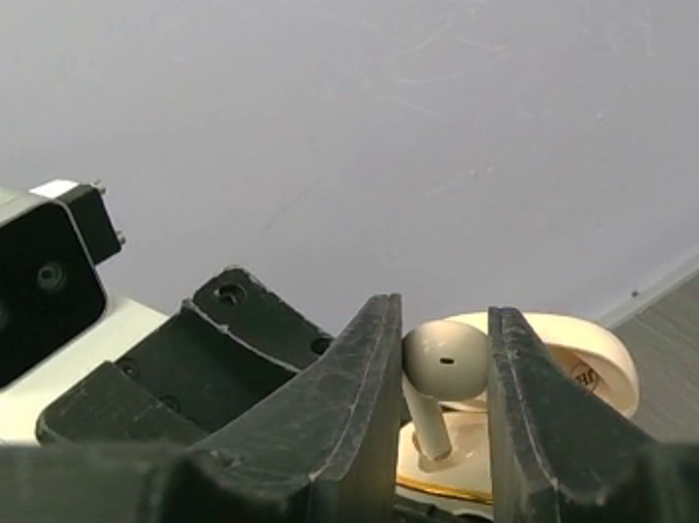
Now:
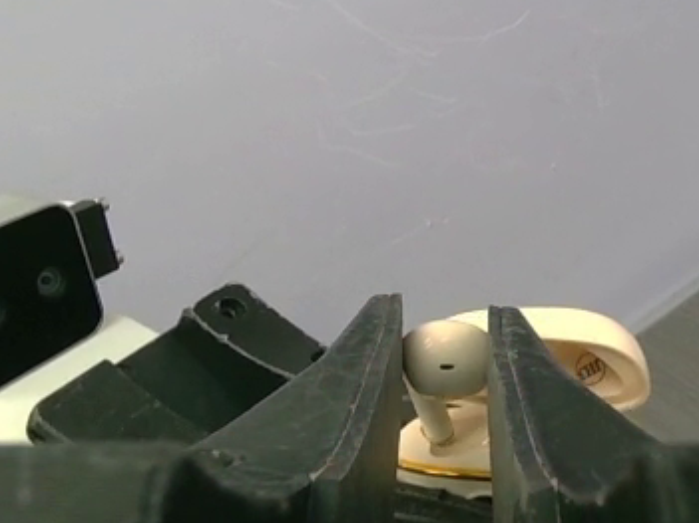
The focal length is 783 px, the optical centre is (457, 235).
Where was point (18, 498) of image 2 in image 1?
on the gripper
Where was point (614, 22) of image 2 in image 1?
out of view
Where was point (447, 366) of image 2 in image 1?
moved
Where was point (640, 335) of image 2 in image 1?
[678, 286]
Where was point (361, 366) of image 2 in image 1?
on the gripper
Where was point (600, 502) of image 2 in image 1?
on the gripper
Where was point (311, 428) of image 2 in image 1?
on the gripper
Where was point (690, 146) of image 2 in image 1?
out of view
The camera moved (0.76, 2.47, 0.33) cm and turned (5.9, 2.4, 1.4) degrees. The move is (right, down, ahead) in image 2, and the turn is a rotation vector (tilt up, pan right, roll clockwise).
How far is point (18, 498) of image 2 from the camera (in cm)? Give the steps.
Match in image 1: it moves with the camera, so can't triangulate
Depth ≈ 3.2 cm
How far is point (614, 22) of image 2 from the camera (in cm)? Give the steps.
Match in image 1: out of view, so can't triangulate
Depth ≈ 70.4 cm
